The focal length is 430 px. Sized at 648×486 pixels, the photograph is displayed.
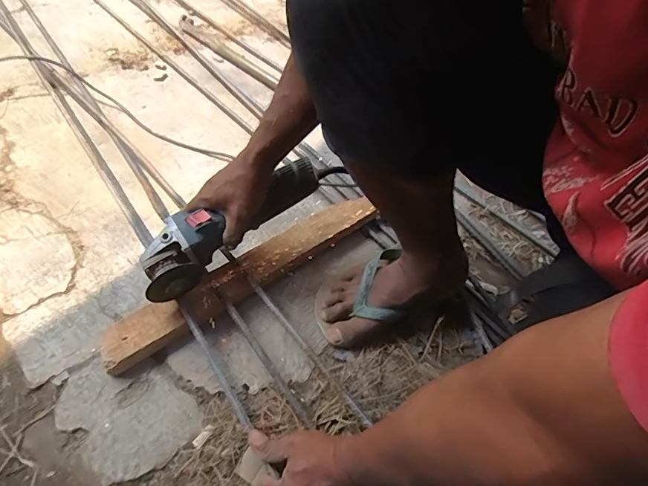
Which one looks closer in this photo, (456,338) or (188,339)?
(188,339)

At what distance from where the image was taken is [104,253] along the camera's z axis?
675mm

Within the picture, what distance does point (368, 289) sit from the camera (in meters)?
0.624

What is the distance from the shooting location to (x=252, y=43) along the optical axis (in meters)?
1.221

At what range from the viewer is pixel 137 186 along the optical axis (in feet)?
2.559

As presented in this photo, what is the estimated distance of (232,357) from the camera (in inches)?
23.04

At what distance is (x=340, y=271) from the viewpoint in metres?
0.697

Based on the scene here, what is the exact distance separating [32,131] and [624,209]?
3.258ft

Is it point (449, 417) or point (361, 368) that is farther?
point (361, 368)

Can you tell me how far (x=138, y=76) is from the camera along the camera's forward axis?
1.029m

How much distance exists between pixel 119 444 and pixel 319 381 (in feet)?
0.822

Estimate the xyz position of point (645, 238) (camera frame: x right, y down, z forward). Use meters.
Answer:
(0.175, -0.002, 0.233)

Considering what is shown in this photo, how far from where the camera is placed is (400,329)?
64.6 centimetres

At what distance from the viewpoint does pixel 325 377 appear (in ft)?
1.912

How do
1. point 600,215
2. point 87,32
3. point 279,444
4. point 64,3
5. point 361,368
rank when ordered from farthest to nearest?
point 64,3 → point 87,32 → point 361,368 → point 279,444 → point 600,215

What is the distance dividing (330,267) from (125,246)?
1.089 feet

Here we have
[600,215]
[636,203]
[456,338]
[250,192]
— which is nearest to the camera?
[636,203]

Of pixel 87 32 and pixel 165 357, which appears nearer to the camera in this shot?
pixel 165 357

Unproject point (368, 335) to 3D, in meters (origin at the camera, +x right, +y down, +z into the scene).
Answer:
(0.065, 0.134, 0.619)

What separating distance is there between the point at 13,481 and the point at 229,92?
84.6 centimetres

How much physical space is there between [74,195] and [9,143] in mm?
214

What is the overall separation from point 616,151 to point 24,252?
0.762m

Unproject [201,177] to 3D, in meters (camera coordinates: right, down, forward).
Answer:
(-0.236, -0.125, 0.822)
